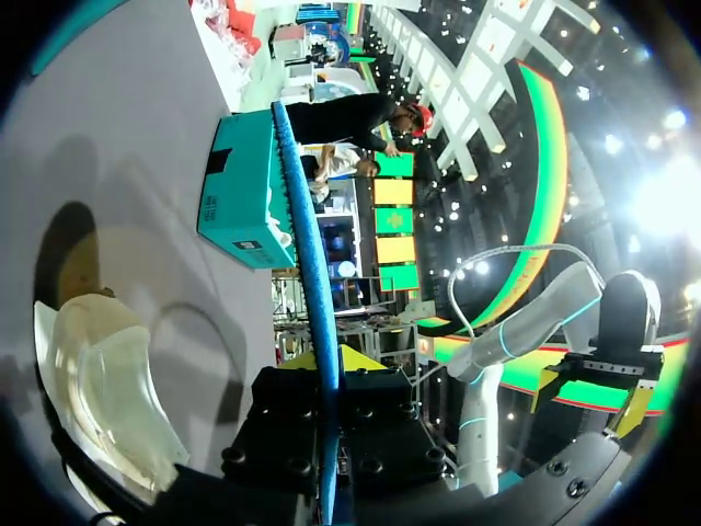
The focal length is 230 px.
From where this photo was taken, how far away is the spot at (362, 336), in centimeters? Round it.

254 centimeters

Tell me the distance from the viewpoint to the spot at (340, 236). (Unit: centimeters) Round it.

635 centimeters

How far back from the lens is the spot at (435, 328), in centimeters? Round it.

557 centimeters

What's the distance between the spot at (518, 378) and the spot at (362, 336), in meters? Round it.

3.13 meters

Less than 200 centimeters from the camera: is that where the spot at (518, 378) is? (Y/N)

N

